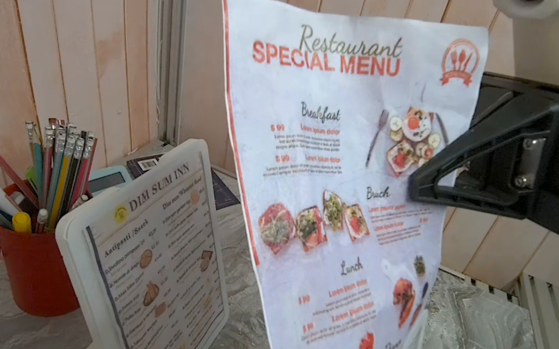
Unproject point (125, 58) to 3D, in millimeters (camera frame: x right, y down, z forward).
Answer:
(-265, -184, 663)

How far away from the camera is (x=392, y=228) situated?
8.11 inches

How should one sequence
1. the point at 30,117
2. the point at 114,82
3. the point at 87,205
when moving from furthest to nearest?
the point at 114,82, the point at 30,117, the point at 87,205

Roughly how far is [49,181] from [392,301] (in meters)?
0.35

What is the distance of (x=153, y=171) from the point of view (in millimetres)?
305

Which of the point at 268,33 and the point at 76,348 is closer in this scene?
the point at 268,33

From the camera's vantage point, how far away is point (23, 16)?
47.9 centimetres

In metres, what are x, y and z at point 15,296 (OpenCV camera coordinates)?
(-0.290, 0.127, 0.402)

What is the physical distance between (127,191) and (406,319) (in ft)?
0.69

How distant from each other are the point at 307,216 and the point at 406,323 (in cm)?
10.4

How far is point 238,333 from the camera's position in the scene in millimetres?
446

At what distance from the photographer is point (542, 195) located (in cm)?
22.0

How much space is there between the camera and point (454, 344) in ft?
1.66

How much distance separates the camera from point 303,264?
177 millimetres

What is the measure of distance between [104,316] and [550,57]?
0.32m

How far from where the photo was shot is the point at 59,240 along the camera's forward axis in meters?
0.24

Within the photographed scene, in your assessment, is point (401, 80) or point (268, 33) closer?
point (268, 33)

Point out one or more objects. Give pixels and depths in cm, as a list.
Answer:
- red pencil cup [38,277]: 37.8 cm
